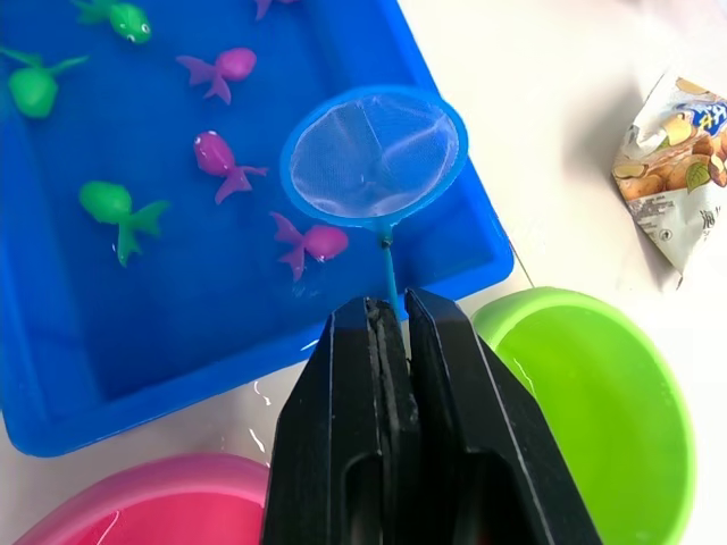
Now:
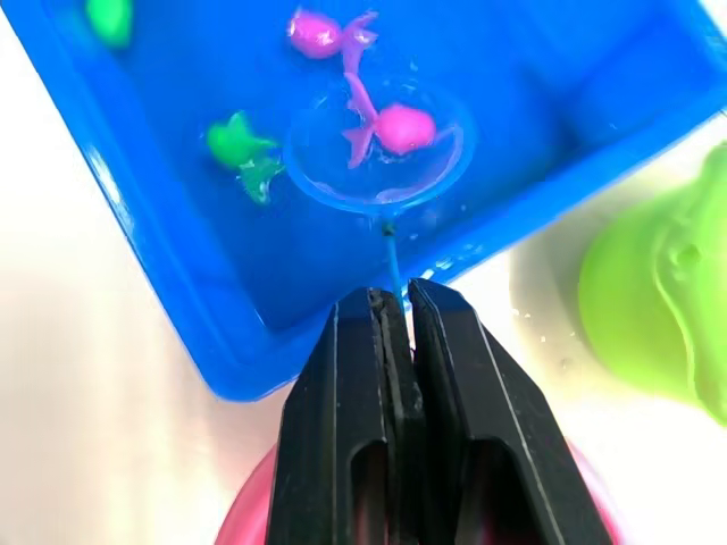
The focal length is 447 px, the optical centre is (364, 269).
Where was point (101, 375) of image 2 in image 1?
out of view
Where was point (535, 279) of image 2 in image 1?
hidden
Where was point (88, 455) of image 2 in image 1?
out of view
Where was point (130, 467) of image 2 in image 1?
out of view
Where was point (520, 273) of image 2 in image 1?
hidden
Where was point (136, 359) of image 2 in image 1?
out of view
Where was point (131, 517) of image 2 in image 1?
out of view
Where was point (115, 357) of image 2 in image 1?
out of view
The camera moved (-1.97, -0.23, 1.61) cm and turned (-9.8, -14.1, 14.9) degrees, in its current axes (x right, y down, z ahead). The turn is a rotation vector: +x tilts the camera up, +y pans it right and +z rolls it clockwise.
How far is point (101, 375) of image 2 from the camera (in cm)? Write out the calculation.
Same point in image 1: out of view, so can't triangulate
Depth ≈ 19.7 cm
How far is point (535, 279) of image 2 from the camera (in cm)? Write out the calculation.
Same point in image 1: hidden, so can't triangulate
Depth ≈ 21.8 cm
